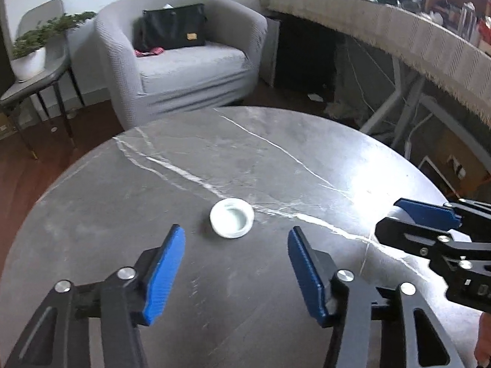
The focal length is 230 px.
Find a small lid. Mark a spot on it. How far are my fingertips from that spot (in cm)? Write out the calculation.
Where the fingertips would meet: at (233, 230), depth ≈ 13.1 cm
Small lid: at (231, 218), depth ≈ 17.1 cm
Forward = object depth − fingertip depth = 17.1 − 13.1 = 4.0 cm
Right of the fingertips ≈ -0.2 cm
Down from the fingertips ≈ 0.1 cm
Total distance = √(forward² + right² + down²) = √(4.0² + (-0.2)² + 0.1²) = 4.0 cm
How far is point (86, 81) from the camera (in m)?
1.188
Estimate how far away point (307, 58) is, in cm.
131.9
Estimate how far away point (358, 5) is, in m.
0.614
